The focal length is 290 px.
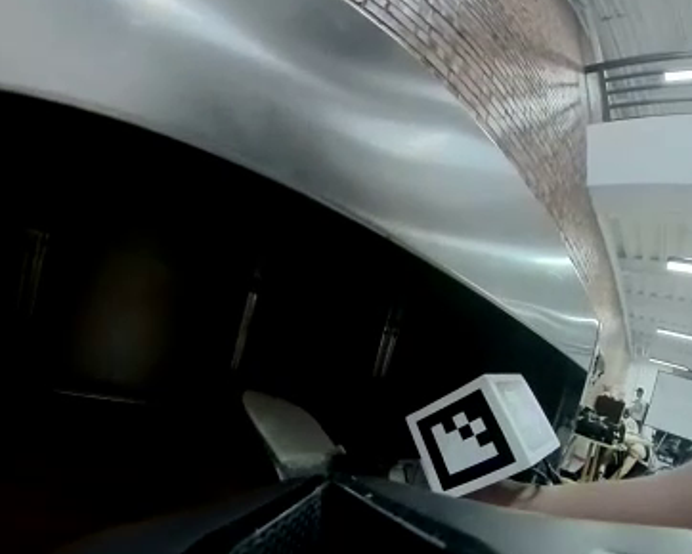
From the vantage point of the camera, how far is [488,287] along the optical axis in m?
0.14

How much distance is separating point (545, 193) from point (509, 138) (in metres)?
0.46

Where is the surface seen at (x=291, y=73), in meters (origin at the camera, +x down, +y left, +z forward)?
(-0.059, 0.014, 0.076)

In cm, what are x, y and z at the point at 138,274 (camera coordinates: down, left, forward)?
(-1.6, 31.4, 38.4)

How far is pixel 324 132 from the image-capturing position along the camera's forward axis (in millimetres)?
83

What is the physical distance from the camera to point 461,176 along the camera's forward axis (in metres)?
0.12

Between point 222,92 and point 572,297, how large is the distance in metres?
0.31

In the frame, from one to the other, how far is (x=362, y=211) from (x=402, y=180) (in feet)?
0.07

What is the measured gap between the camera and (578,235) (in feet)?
5.99

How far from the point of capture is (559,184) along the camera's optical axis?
156.2 cm

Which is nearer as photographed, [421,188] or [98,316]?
[421,188]

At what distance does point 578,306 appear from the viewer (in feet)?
0.86

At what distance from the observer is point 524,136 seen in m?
1.28

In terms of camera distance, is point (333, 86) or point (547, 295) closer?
point (333, 86)

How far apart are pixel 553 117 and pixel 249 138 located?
220.3cm

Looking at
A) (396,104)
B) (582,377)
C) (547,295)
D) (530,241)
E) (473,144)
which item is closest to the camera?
(396,104)

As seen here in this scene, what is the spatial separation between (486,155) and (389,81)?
0.07m

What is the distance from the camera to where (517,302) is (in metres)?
0.16

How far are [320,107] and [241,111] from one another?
0.077 ft

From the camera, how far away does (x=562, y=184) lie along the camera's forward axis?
5.268ft

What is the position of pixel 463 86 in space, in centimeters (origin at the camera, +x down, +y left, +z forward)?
(-72.1, -43.6, 99.3)

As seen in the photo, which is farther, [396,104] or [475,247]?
[475,247]

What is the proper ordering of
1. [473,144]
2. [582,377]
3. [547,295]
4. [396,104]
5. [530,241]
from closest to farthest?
[396,104] → [473,144] → [530,241] → [547,295] → [582,377]
